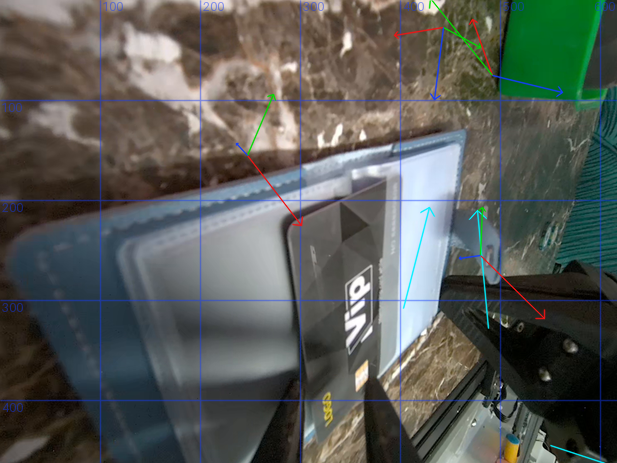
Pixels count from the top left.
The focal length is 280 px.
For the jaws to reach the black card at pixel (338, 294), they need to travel 0.1 in right, 1.1 in up and 0.6 in forward.
